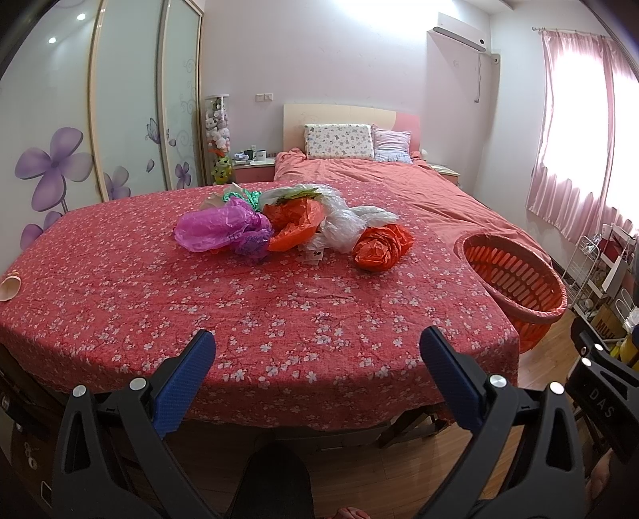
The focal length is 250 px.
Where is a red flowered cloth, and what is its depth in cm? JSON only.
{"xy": [318, 346], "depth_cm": 22.1}
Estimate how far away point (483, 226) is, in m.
1.11
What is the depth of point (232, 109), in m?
2.08
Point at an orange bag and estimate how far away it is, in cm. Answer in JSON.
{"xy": [380, 247], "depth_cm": 29.3}
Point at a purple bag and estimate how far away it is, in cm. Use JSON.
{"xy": [236, 226], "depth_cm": 33.1}
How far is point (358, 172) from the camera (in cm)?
186.5
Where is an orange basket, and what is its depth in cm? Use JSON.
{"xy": [524, 285], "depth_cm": 43.2}
